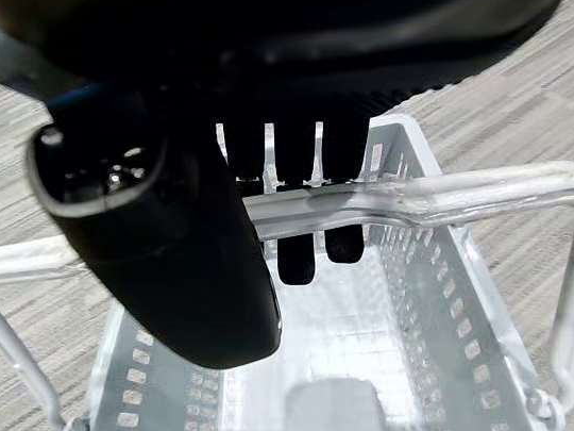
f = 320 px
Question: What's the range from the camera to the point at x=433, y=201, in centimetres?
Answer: About 10.2 cm.

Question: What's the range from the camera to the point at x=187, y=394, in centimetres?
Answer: About 31.0 cm.

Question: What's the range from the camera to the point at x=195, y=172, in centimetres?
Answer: About 5.1 cm.

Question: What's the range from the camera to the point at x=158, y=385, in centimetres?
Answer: About 27.0 cm.

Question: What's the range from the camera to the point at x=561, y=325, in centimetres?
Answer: About 15.5 cm.

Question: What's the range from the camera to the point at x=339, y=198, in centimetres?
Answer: About 9.8 cm.

